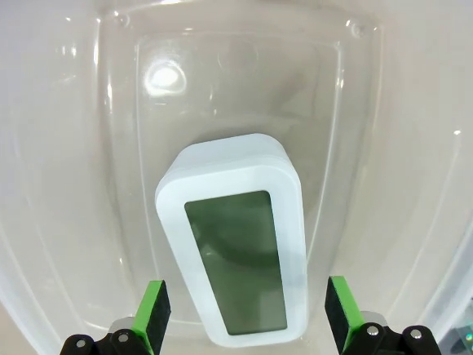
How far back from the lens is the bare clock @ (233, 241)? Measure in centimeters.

The distance from the camera to the bare clock @ (233, 241) is 14.7 cm.

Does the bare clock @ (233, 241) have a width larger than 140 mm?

no

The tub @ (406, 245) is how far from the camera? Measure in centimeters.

Along the camera's viewing axis, the tub @ (406, 245) is 19.8 cm out.

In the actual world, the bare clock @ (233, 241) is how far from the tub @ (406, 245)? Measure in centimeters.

From the bare clock @ (233, 241) to the tub @ (406, 245) it is 13.8 cm.

